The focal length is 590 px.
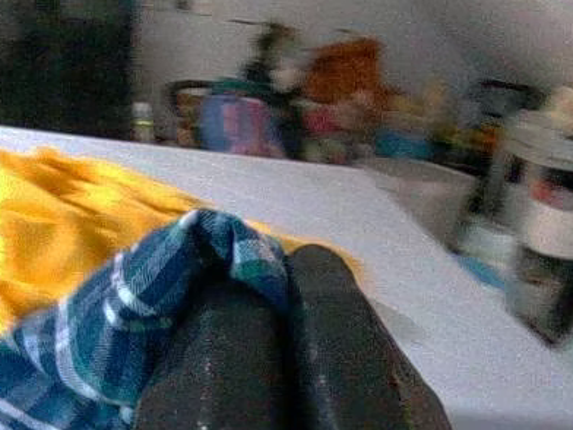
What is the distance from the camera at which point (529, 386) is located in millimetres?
455

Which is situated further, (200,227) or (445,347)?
(445,347)

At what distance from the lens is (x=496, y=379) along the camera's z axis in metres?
0.456

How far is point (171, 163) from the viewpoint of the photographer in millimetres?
947

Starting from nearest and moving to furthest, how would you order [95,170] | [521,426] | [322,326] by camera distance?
[322,326]
[521,426]
[95,170]

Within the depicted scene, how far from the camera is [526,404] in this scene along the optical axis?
0.429 m

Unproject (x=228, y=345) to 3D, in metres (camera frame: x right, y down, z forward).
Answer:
(-0.007, 0.015, 0.065)

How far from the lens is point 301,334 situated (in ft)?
0.233

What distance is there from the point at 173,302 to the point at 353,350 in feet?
0.080

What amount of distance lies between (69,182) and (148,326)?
0.464 meters

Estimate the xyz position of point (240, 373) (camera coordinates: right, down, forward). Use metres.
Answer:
(-0.005, 0.017, 0.061)

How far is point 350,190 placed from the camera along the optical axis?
3.183 feet

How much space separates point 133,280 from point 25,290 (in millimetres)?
376

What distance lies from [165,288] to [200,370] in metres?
0.017

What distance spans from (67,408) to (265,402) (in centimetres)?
5.8

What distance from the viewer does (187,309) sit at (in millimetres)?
77

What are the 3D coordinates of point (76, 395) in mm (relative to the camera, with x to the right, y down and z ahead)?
(-35, 30, 94)

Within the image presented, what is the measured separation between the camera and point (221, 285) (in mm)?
80

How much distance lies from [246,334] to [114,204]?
1.290 feet

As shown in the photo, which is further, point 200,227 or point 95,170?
point 95,170

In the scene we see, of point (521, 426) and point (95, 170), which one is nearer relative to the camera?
point (521, 426)

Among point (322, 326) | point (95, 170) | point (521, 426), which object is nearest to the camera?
point (322, 326)

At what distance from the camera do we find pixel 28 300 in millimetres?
405
